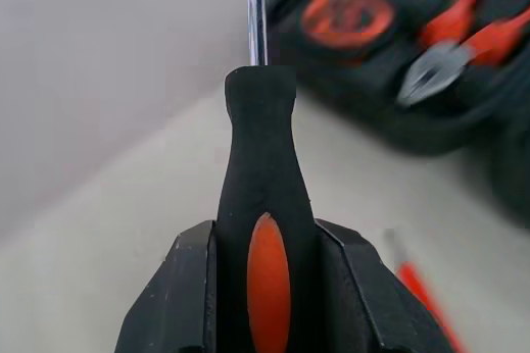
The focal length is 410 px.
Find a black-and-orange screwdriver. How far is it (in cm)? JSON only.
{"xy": [263, 274], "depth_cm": 7.7}
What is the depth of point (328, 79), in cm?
21.2
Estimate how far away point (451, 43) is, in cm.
20.1
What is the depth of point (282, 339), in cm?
7.6
